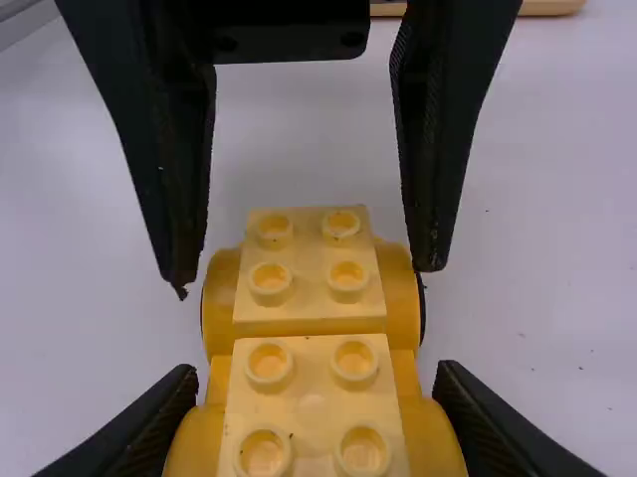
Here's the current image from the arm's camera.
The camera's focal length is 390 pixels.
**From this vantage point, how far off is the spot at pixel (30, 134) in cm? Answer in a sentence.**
The depth of the spot at pixel (30, 134) is 21 cm.

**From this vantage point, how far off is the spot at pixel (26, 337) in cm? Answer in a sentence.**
The depth of the spot at pixel (26, 337) is 13 cm.

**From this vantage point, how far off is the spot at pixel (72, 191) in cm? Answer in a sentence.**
The depth of the spot at pixel (72, 191) is 18 cm.

